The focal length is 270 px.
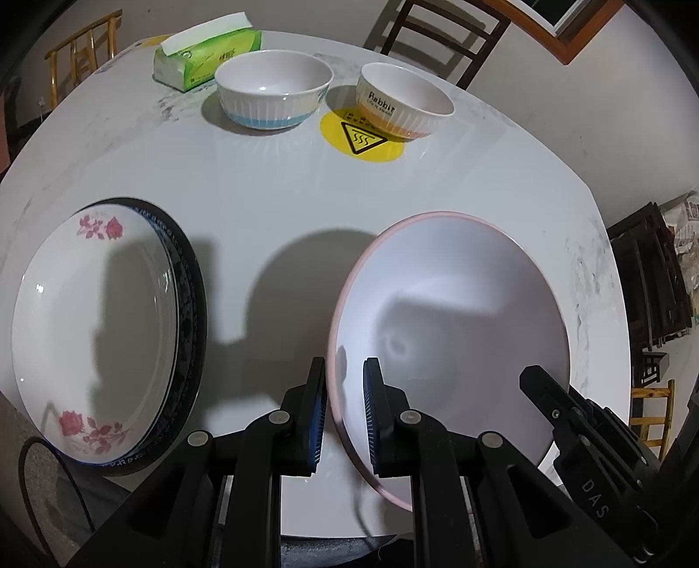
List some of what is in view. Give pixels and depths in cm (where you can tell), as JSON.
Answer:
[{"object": "yellow round warning sticker", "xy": [361, 140], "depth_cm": 25.6}, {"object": "marble table", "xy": [262, 184], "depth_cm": 20.8}, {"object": "green tissue pack", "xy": [208, 57]}, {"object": "dark-rimmed plate", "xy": [192, 315], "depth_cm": 13.1}, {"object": "rose-patterned white plate", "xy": [92, 332]}, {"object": "blue-banded bowl", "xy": [273, 90]}]

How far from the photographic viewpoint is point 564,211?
37.0 cm

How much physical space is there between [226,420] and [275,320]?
0.077m

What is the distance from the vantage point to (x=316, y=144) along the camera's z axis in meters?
0.238

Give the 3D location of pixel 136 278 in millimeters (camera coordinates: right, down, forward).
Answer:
(-148, -13, 145)

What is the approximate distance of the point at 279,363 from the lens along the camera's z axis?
0.171 m

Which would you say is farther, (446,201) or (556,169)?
(556,169)

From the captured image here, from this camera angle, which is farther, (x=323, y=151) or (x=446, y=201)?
(x=446, y=201)

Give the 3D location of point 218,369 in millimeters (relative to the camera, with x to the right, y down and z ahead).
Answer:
(-85, 48, 158)

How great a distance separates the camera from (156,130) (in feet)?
0.639

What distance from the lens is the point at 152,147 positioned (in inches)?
7.41

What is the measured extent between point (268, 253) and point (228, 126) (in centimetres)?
16.2

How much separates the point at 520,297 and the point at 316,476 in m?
0.183

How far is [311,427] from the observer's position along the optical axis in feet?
0.246

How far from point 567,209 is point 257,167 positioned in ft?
1.787

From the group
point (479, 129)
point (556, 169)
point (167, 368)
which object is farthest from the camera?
point (556, 169)

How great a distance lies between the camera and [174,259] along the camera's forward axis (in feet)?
0.434

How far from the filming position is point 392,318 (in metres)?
0.172
